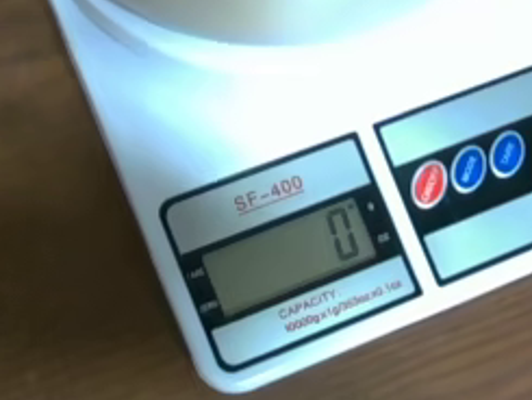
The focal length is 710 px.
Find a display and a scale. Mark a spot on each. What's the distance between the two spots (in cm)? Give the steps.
Display: at (315, 244), depth ≈ 21.8 cm
Scale: at (370, 175), depth ≈ 22.1 cm
Offset in the image plane ≈ 2.8 cm
Depth offset = 22.1 - 21.8 = 0.3 cm
Straight-line distance = sqrt(offset in the image plane^2 + depth offset^2) = sqrt(2.8^2 + 0.3^2) = 2.8 cm
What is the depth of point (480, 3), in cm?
23.4
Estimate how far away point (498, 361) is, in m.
0.231
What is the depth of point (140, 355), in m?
0.224
